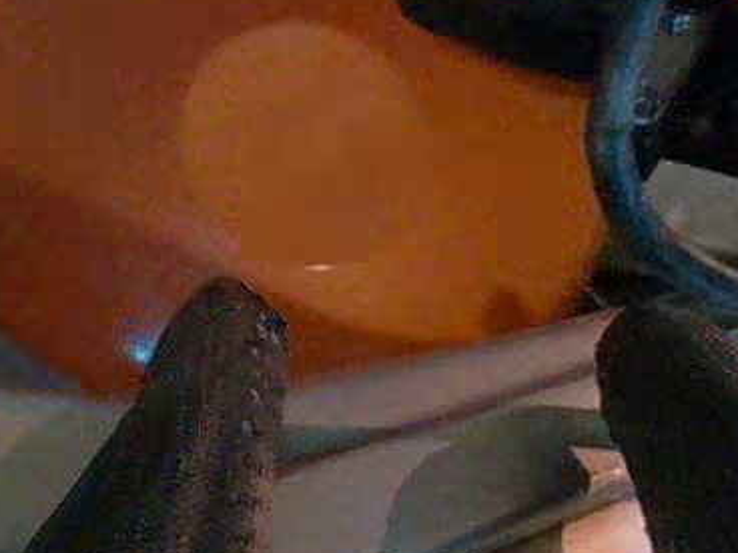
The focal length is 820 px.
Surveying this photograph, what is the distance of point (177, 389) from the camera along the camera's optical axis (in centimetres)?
7.7

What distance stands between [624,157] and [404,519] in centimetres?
6.2

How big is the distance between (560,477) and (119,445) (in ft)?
0.232

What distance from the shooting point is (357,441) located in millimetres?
122

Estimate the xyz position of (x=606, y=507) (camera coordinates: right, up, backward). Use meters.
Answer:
(0.035, -0.034, -0.118)

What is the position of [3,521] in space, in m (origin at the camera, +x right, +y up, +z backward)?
(-0.047, -0.031, -0.102)

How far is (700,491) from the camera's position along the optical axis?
0.248ft

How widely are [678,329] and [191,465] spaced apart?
5.5cm

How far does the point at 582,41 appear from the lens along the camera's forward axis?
17.1 centimetres

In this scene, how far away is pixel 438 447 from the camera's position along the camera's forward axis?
0.389 ft

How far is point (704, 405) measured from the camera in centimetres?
7.8

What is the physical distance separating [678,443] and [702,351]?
0.010 m

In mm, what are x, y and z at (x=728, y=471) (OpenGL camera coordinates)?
(32, -18, -71)

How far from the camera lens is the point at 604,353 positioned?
10.3cm

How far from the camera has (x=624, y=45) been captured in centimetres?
11.9

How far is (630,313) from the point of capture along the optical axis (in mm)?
100
